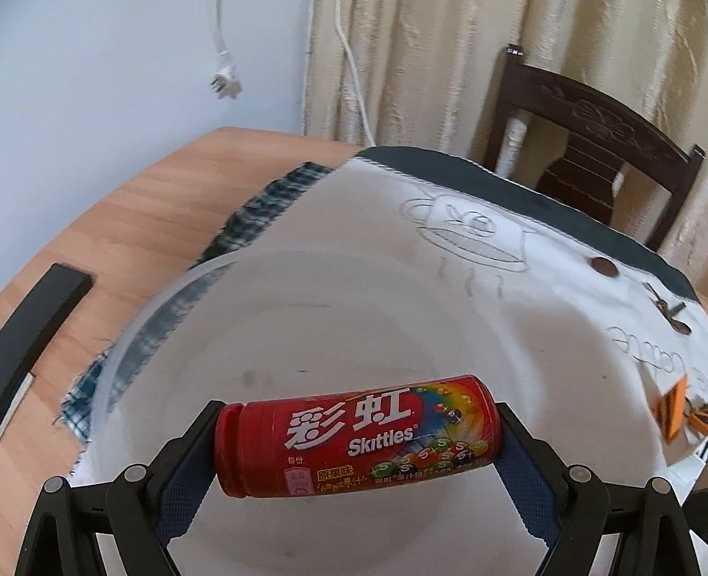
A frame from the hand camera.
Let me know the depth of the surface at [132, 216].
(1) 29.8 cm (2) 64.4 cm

(1)

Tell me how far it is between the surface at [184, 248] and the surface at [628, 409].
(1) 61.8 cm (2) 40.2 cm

(2)

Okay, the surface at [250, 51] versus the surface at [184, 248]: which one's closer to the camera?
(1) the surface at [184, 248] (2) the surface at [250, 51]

(1)

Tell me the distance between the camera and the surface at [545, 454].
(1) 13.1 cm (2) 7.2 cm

(2)

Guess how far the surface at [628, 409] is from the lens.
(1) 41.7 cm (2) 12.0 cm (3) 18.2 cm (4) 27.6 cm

(3)

